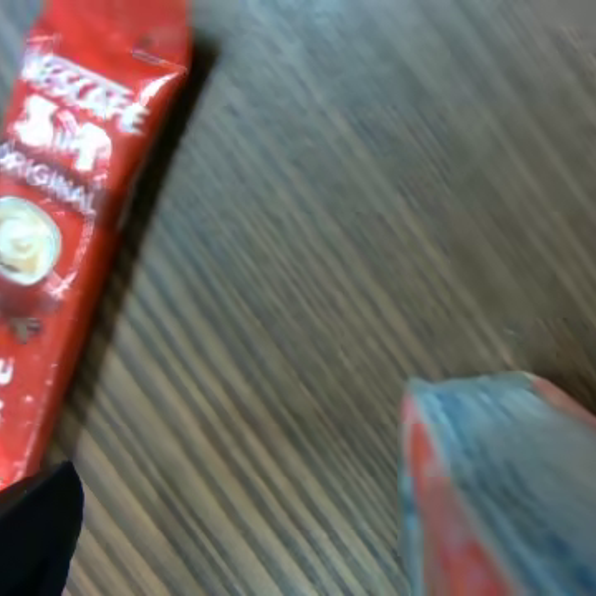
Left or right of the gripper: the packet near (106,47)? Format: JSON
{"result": "left"}
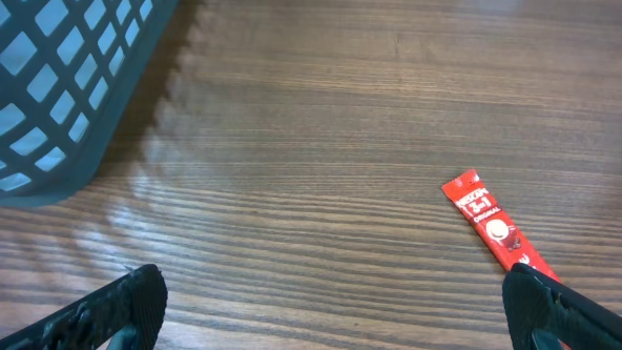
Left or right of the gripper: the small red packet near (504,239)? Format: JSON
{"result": "right"}
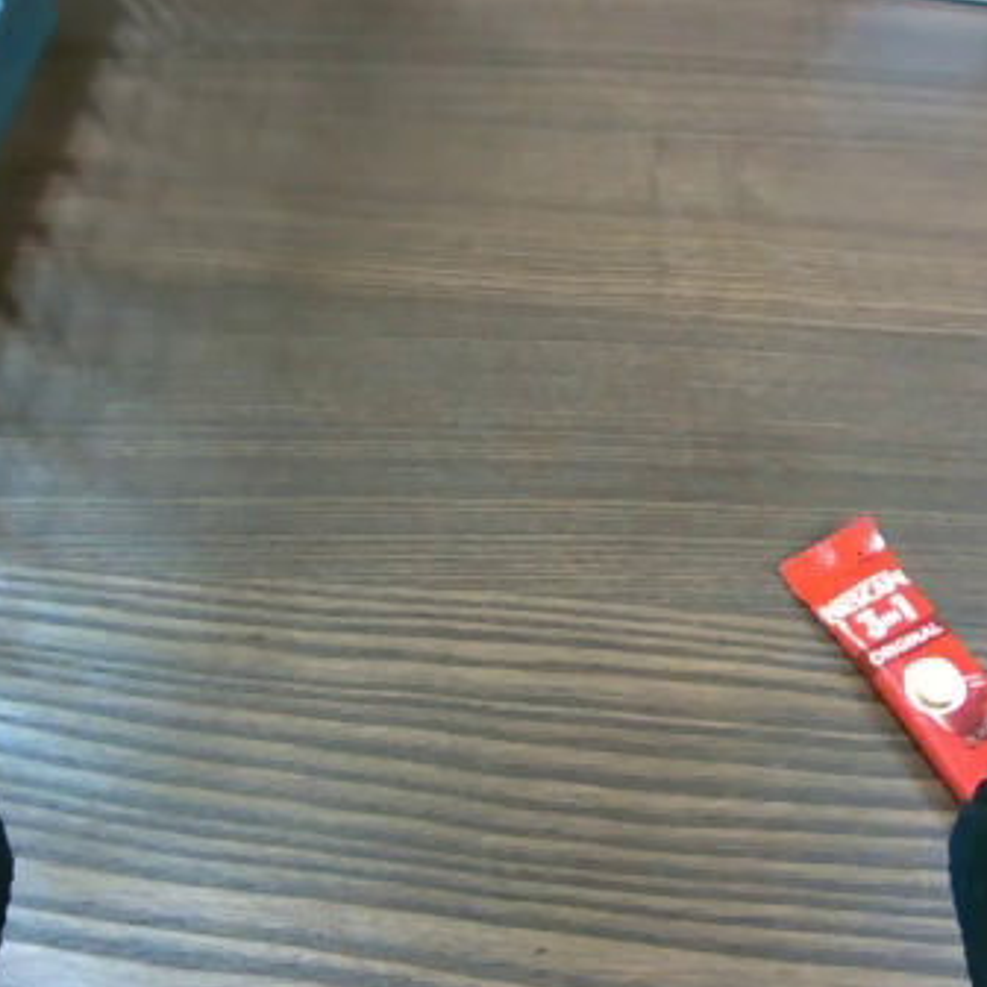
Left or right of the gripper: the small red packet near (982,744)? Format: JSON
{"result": "right"}
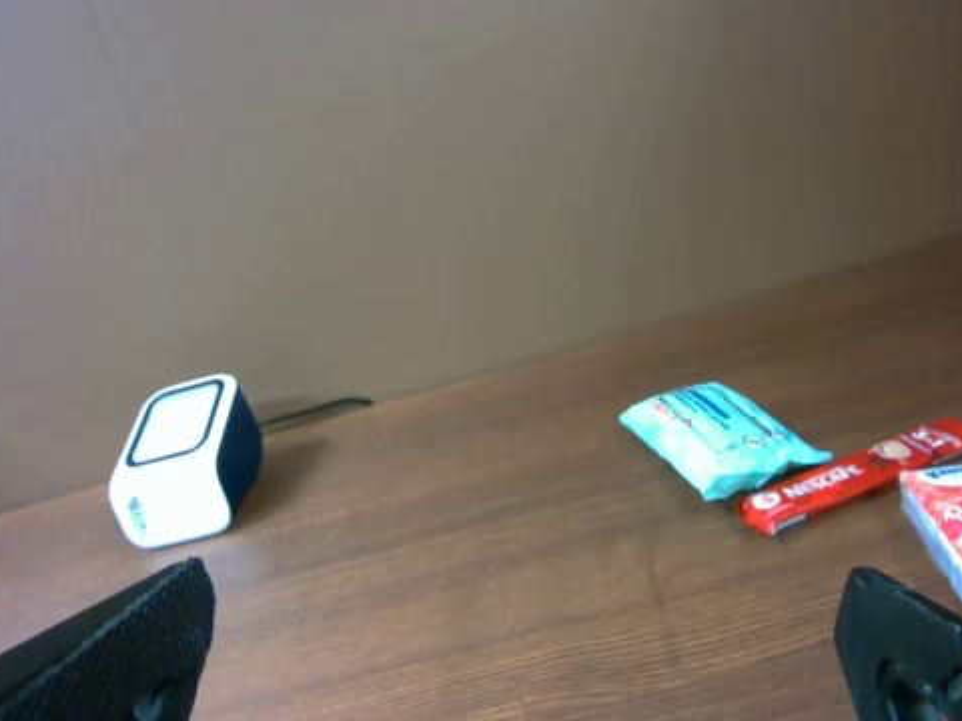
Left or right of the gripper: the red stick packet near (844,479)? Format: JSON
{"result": "right"}
